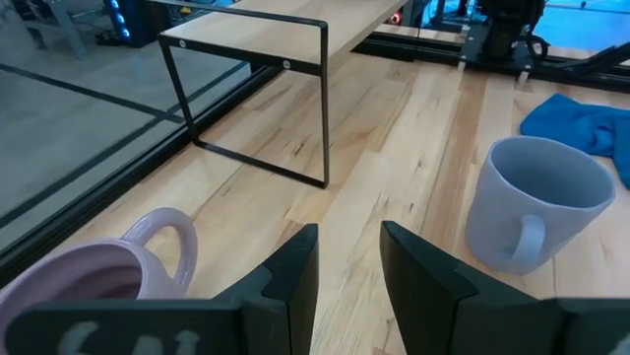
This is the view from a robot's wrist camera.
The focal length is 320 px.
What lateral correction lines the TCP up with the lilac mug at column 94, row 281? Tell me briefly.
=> Just about 6.0 inches left.
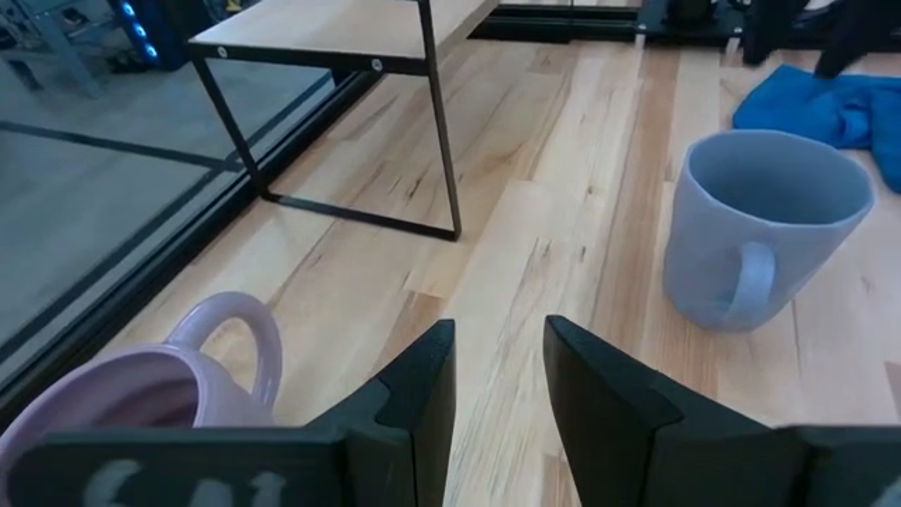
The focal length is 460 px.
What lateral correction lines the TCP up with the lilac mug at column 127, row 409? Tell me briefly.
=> Just about 6.1 inches left.
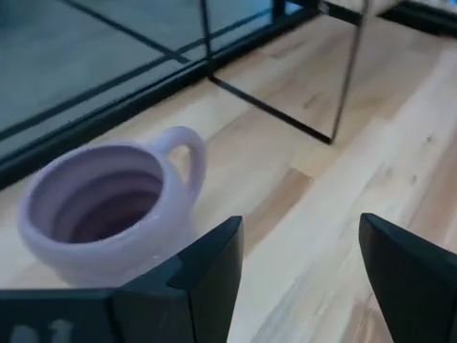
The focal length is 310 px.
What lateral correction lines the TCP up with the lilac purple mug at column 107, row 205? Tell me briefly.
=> Just about 5.0 inches left.
